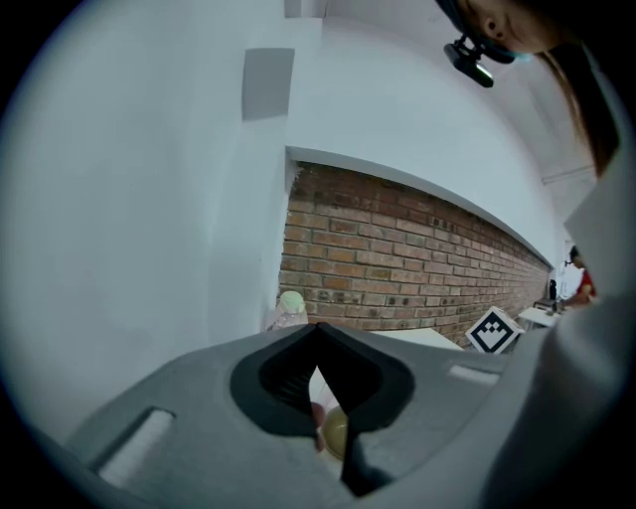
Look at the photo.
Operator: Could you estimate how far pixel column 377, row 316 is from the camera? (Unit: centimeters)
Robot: About 62.4 centimeters.
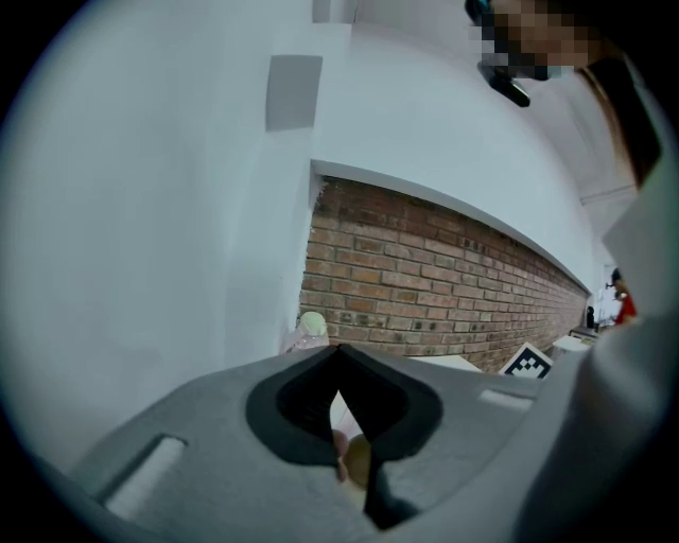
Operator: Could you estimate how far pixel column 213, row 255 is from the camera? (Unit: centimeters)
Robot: About 31.8 centimeters.
